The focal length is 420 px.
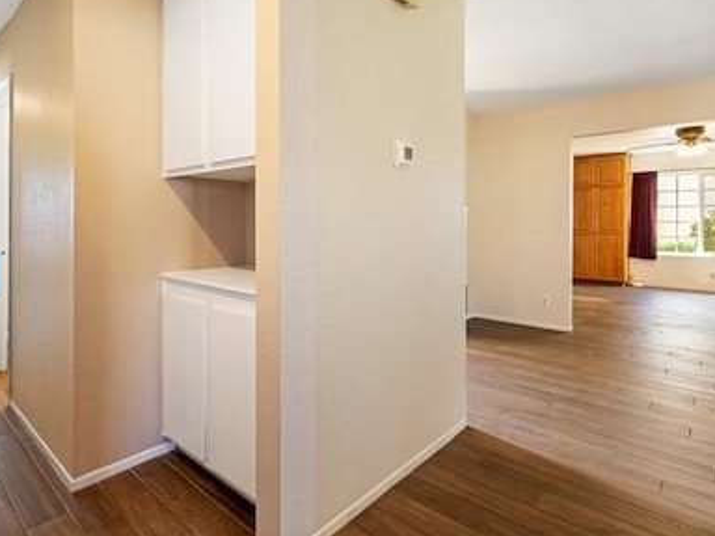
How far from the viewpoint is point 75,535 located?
59.2 inches

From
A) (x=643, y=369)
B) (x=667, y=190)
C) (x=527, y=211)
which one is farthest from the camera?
(x=667, y=190)

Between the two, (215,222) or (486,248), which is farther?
(486,248)

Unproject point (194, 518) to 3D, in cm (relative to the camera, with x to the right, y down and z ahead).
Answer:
(-67, 98, 168)

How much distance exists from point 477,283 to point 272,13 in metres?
4.80

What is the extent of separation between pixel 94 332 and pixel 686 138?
645 cm

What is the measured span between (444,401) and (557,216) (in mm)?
3367

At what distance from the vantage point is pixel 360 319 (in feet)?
5.80

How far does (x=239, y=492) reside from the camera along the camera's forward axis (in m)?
1.76

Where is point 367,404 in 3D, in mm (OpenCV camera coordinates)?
(8, 554, 1855)

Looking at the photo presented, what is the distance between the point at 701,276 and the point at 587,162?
8.53 feet

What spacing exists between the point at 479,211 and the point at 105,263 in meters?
4.69

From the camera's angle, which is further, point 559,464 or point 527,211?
point 527,211

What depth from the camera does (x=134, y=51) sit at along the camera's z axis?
175 cm

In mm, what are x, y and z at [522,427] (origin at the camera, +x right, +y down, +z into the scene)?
(886, 889, 2782)

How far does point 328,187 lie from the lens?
154 cm

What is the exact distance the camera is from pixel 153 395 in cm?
199

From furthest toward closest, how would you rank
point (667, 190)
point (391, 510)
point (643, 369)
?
point (667, 190) → point (643, 369) → point (391, 510)

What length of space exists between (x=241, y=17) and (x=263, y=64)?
38 cm

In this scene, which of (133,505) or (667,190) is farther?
(667,190)

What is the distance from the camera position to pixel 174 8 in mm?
1769

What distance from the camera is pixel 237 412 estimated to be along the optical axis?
167cm

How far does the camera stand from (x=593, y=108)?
4803mm
